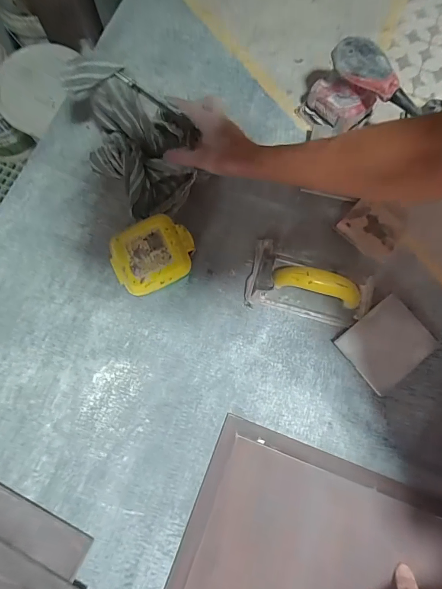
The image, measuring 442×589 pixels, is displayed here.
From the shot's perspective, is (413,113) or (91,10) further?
(91,10)

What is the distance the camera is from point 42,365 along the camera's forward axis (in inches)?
19.91

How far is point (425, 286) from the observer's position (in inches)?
21.37

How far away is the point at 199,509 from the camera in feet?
1.545

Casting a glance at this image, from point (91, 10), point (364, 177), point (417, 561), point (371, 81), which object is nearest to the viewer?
point (364, 177)

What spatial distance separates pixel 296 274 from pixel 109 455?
1.200 ft

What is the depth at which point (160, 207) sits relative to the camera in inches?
21.31

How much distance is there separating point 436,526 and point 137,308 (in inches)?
20.11

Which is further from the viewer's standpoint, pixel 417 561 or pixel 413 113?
pixel 413 113

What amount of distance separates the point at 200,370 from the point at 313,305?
0.659 ft

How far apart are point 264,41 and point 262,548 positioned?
2.830 ft

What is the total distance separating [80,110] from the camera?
2.071 feet

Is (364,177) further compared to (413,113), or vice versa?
(413,113)

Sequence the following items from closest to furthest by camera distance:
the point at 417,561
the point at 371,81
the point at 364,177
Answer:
the point at 364,177 < the point at 417,561 < the point at 371,81

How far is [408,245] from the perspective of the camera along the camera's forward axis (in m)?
0.554

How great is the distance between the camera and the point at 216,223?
0.586 metres

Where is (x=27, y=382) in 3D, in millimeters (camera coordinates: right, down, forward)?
(-281, 127, 498)

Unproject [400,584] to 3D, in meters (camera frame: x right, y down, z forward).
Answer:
(0.220, 0.357, 0.421)

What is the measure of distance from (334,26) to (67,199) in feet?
2.109

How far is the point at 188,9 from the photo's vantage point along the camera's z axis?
70.5cm

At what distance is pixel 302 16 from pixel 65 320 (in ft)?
2.468

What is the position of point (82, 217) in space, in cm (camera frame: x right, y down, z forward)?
(-23.0, -12.7, 56.8)

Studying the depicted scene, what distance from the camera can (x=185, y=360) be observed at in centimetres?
51.5
